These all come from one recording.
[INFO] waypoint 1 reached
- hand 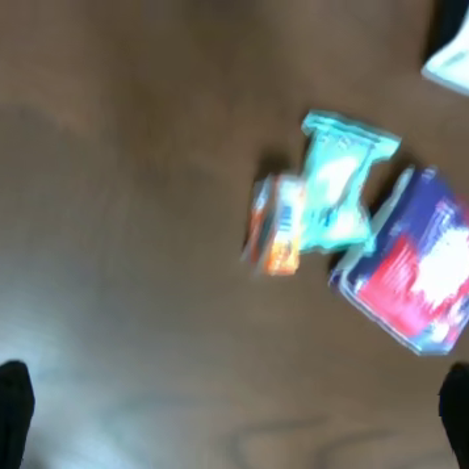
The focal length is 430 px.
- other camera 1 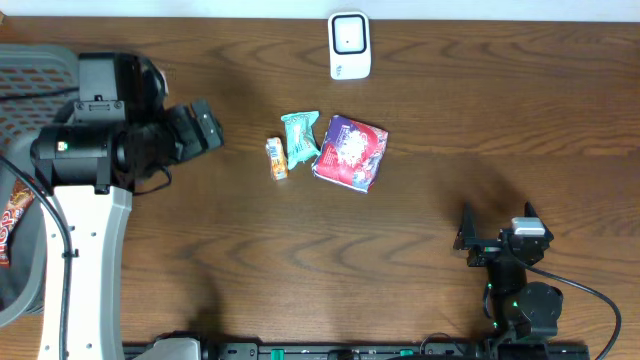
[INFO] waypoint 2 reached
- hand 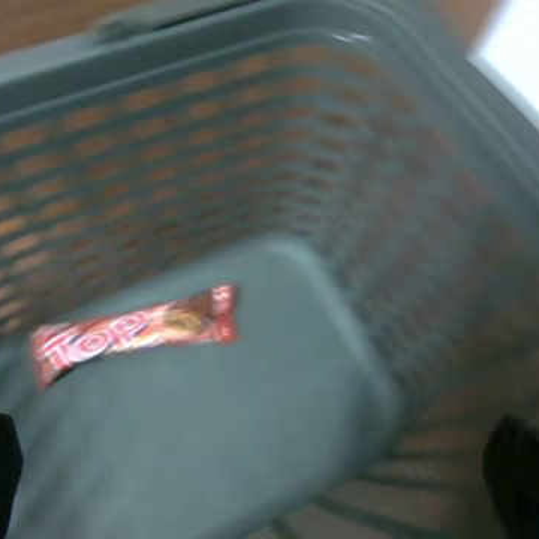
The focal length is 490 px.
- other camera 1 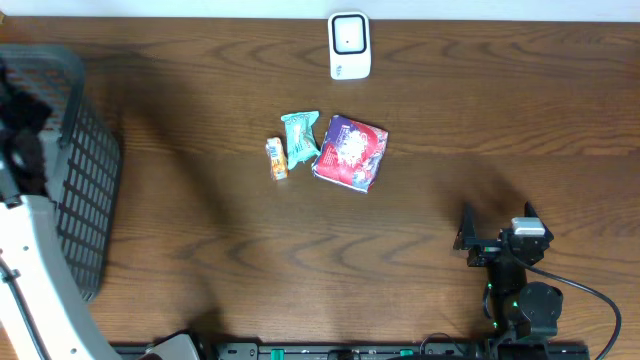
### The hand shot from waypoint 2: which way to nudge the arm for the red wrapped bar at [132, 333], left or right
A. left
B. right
A

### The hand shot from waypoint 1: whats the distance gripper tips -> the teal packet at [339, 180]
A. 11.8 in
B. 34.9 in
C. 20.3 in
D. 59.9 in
A

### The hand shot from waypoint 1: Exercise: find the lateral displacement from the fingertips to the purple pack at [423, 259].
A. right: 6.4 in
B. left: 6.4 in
A

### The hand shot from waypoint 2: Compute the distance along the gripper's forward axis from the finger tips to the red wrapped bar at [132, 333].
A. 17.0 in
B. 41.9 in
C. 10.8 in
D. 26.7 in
C

